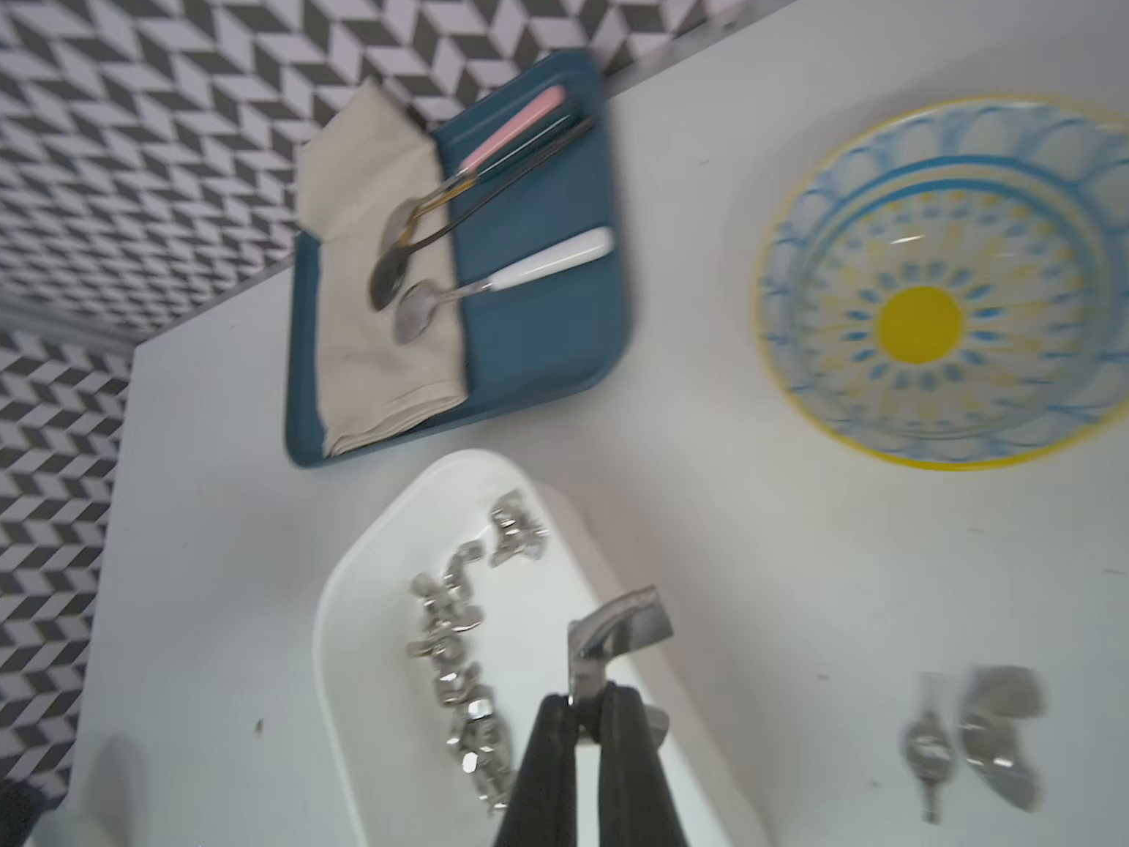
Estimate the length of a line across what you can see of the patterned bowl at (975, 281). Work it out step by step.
Physical span ≈ 12.1 cm
Edge pixels: (927, 107), (1031, 459)
Span in the image = √((1031 − 927)² + (459 − 107)²) = 367 px
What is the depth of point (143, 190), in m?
0.439
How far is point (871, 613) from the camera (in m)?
0.197
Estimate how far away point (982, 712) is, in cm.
17.7
